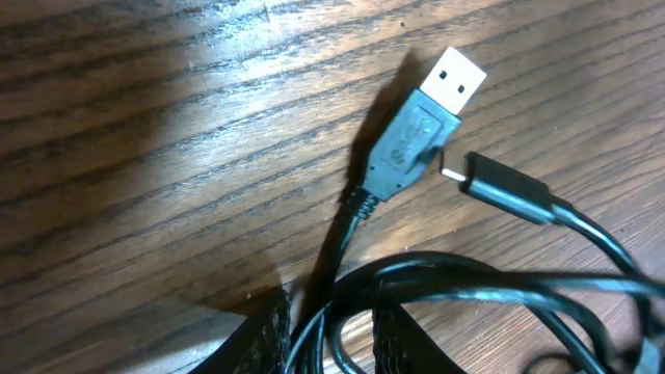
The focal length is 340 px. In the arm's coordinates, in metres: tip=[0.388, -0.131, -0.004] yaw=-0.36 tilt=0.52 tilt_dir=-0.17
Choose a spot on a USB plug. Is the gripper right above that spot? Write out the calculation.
USB plug: at (425, 118)
Where the gripper would land: (320, 295)
Error right in the image: about 0.027 m
Error up in the image: about 0.052 m
Image right, in the arm's axes = (cos(yaw), sin(yaw)) = (cos(-0.36), sin(-0.36)) = (0.936, -0.352)
Image up, in the arm's axes = (-sin(yaw), cos(yaw)) = (0.352, 0.936)
Move = error right * image right + error up * image up = 0.027 * (0.936, -0.352) + 0.052 * (0.352, 0.936) = (0.044, 0.039) m
Target = tip + move = (0.388, -0.131) + (0.044, 0.039) = (0.432, -0.092) m
Distance to move = sqrt(0.044^2 + 0.039^2) = 0.059 m
Lined up (within 0.02 m)? 0.059 >= 0.02, so no
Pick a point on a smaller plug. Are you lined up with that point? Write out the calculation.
Smaller plug: at (505, 187)
Where the gripper would land: (320, 295)
Error right in the image: about 0.054 m
Error up in the image: about 0.030 m
Image right, in the arm's axes = (cos(yaw), sin(yaw)) = (cos(-0.36), sin(-0.36)) = (0.936, -0.352)
Image up, in the arm's axes = (-sin(yaw), cos(yaw)) = (0.352, 0.936)
Move = error right * image right + error up * image up = 0.054 * (0.936, -0.352) + 0.030 * (0.352, 0.936) = (0.061, 0.009) m
Target = tip + move = (0.388, -0.131) + (0.061, 0.009) = (0.449, -0.122) m
Distance to move = sqrt(0.061^2 + 0.009^2) = 0.062 m
Lined up (within 0.02 m)? 0.062 >= 0.02, so no
